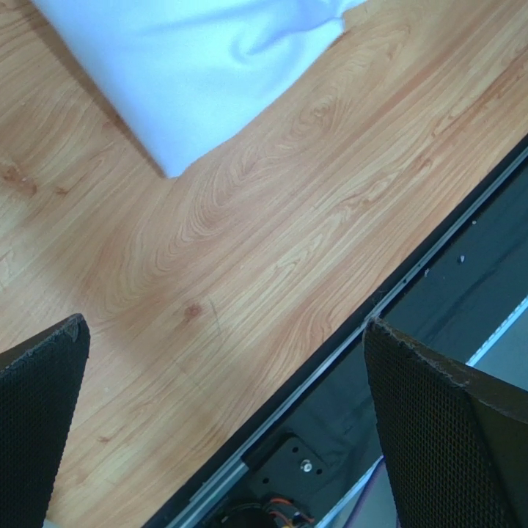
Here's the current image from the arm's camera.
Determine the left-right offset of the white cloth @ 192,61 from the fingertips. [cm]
Left: 2.6 cm.
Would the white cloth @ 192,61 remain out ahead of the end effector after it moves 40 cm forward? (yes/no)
No.
